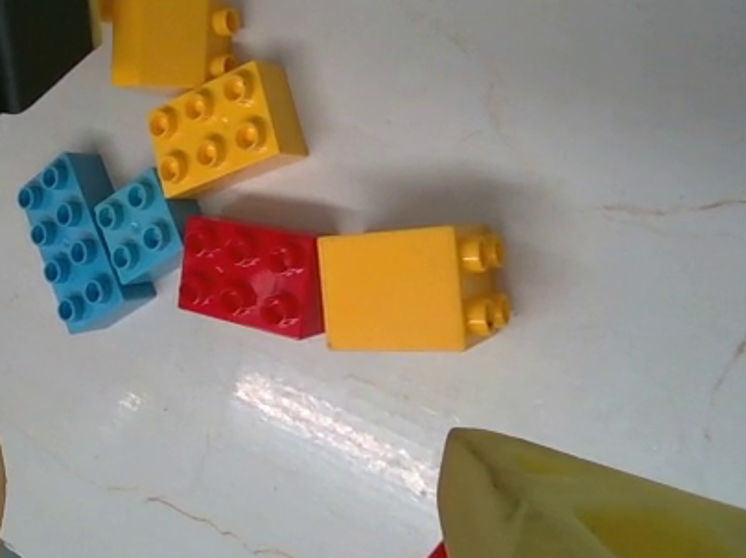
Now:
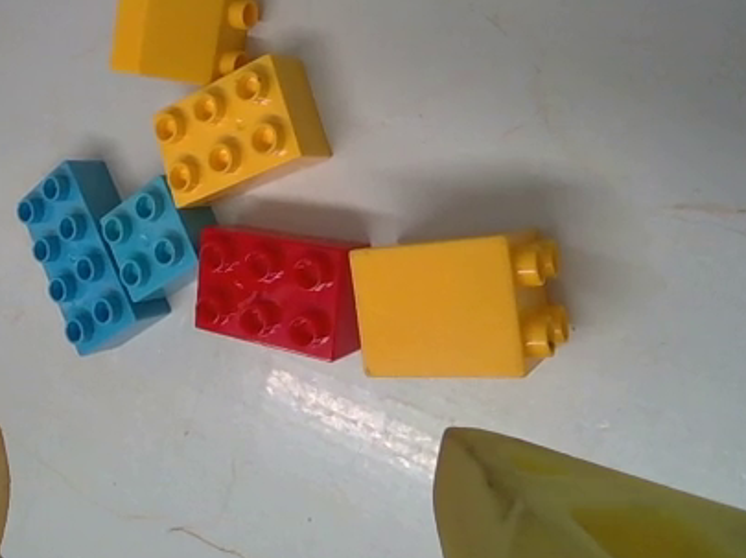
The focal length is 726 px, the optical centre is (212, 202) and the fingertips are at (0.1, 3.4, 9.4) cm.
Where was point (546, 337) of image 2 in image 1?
[485, 317]
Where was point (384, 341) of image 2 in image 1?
[345, 321]
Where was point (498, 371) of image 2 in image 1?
[442, 346]
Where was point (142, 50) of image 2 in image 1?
[141, 60]
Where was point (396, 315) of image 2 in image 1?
[357, 298]
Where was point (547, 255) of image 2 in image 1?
[491, 246]
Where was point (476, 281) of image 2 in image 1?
[427, 266]
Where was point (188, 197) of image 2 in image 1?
[176, 188]
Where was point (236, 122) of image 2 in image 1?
[222, 121]
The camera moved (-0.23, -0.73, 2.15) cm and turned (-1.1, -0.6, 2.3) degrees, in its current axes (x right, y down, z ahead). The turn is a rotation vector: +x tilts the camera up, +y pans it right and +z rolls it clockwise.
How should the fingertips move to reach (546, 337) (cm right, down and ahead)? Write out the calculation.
Match in image 1: (485, 317)
Lens distortion: small
Corrected for the turn = (485, 317) rotated by (1.1, 0.6, -2.3) degrees = (497, 292)
Disparity in x = 497 - 546 = -49 px
Pixels from centre = 497 - 212 = 285 px
Depth = (focal length * move right - pixels from centre * move ahead) / disparity = (726 * (-0.23) - 285 * 2.15) / (-49) = (-166.98 - 612.75) / (-49) = -779.73 / (-49) = 15.9 cm
Right of the camera = (x - centre x) * depth / focal length = (546 - 212) * 15.9 / 726 = 7.3 cm
Down from the camera = (y - centre y) * depth / focal length = (337 - 202) * 15.9 / 726 = 3.0 cm
Offset = (right, down, depth) - fingertips = (7.3, 3.0, 15.9) - (0.1, 3.4, 9.4) = (7.2, -0.4, 6.5) cm
Would closing now pinch that exact spot? no
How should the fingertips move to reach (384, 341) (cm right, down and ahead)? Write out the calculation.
Match in image 1: (345, 321)
Lens distortion: small
Corrected for the turn = (345, 321) rotated by (1.1, 0.6, -2.3) degrees = (357, 301)
Disparity in y = 301 - 341 = -40 px
Pixels from centre = 301 - 202 = 99 px
Depth = (focal length * move down - pixels from centre * move ahead) / disparity = (726 * (-0.73) - 99 * 2.15) / (-40) = (-529.98 - 212.85) / (-40) = -742.83 / (-40) = 18.6 cm
Right of the camera = (x - centre x) * depth / focal length = (384 - 212) * 18.6 / 726 = 4.4 cm
Down from the camera = (y - centre y) * depth / focal length = (341 - 202) * 18.6 / 726 = 3.6 cm
Offset = (right, down, depth) - fingertips = (4.4, 3.6, 18.6) - (0.1, 3.4, 9.4) = (4.3, 0.2, 9.2) cm
Would closing now pinch that exact spot? no
